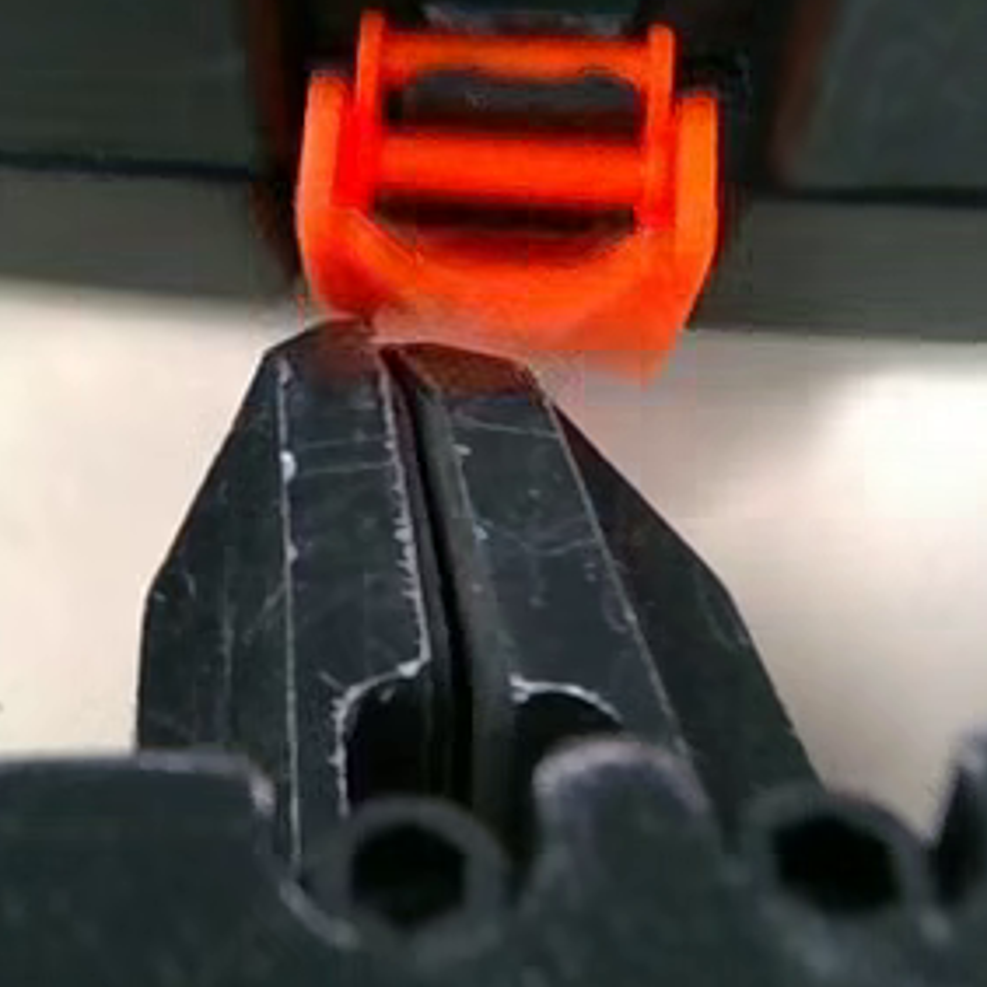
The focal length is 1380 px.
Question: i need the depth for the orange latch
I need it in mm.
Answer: around 96 millimetres

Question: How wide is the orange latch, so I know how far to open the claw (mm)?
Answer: around 29 millimetres

